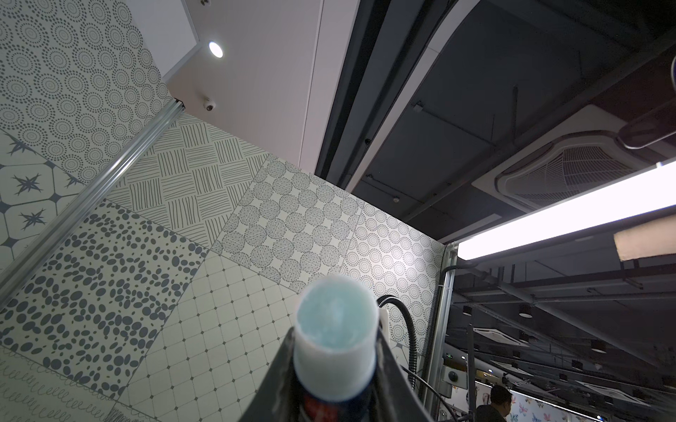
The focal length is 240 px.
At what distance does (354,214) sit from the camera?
0.79 m

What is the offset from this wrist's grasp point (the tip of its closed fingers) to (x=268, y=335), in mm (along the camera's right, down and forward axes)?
(-166, 262, 514)

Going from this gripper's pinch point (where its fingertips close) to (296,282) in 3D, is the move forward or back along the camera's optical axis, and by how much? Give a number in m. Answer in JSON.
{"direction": "forward", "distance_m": 0.576}

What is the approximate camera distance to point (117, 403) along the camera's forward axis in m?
0.51

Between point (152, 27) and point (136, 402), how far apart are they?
37.44 inches

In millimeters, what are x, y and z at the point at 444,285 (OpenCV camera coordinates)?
(351, 238, 750)

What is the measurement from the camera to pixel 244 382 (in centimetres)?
56.4

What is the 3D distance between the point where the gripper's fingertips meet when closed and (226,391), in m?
0.63

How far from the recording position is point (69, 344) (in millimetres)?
524

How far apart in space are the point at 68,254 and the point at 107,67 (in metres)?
0.44

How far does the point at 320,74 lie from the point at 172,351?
1.94 meters

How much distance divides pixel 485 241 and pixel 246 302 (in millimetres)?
661

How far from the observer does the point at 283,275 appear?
67.0 cm

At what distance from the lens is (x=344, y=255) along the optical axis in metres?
0.73

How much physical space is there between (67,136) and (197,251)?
1.221 feet

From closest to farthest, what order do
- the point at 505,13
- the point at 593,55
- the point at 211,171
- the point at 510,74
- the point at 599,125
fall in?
the point at 211,171, the point at 599,125, the point at 593,55, the point at 505,13, the point at 510,74

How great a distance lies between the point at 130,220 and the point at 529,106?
2.82m

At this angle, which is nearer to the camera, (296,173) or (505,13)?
(296,173)

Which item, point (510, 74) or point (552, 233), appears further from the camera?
point (510, 74)

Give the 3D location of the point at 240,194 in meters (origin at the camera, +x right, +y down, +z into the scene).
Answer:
(-0.286, -0.030, 0.730)

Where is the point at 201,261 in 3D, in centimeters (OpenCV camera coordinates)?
(-35.4, 14.1, 63.8)

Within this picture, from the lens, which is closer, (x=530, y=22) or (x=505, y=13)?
(x=530, y=22)

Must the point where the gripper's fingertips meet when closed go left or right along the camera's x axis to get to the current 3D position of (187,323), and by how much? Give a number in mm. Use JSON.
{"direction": "left", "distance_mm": 357}

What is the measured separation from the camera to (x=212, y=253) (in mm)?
652

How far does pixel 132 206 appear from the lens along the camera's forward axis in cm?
66.0

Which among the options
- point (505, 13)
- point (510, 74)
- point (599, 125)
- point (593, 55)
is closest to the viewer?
point (599, 125)

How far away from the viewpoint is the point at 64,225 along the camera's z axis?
0.59 meters
